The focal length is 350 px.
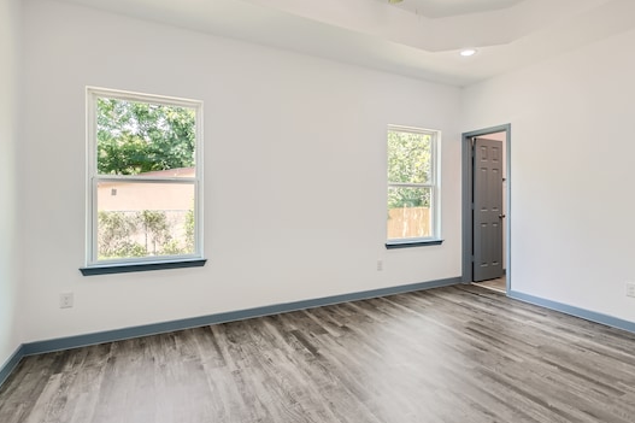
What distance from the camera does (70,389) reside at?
8.00 ft

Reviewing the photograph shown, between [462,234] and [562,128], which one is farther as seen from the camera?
[462,234]

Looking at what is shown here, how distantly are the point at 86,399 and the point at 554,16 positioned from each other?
4.56 metres

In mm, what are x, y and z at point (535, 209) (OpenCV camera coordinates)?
(2566, -32, 4012)

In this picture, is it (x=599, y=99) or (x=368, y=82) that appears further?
(x=368, y=82)

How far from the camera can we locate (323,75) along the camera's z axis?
155 inches

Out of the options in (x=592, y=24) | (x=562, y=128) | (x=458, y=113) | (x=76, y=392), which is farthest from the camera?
(x=458, y=113)

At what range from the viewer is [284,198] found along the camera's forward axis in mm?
3818

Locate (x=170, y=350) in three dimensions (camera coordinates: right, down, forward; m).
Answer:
(-1.18, 1.11, 2.99)

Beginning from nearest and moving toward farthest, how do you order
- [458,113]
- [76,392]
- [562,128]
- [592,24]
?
1. [76,392]
2. [592,24]
3. [562,128]
4. [458,113]

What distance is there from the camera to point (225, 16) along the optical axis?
9.95 ft

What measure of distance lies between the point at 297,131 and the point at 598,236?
129 inches

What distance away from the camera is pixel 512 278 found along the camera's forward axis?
14.1ft

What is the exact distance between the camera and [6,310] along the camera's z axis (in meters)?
2.66

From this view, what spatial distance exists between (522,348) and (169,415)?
2.64 m

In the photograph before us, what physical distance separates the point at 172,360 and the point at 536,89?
15.0ft

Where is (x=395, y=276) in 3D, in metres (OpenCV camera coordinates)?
(1.02, 0.83, 4.55)

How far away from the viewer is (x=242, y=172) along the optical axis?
3.60 metres

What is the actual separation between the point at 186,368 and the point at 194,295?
888 millimetres

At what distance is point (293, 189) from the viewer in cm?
386

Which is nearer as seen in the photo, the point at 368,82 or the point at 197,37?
the point at 197,37

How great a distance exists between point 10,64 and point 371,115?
10.8ft

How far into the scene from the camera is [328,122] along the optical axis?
401cm
